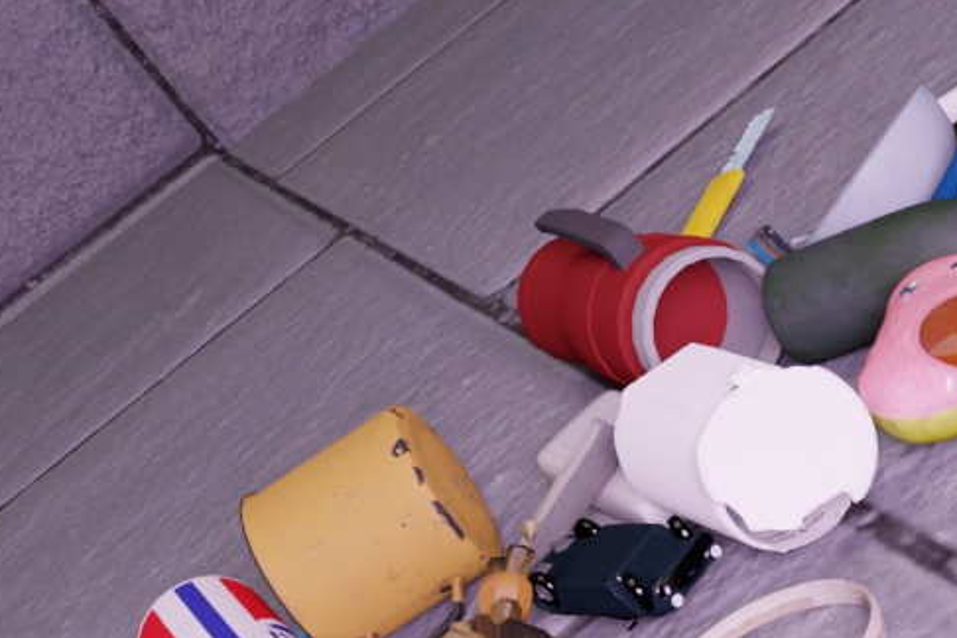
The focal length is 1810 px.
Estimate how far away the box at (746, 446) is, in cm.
75.8
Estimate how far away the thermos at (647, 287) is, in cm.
95.7
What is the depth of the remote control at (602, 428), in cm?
89.3
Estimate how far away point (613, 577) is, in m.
0.774
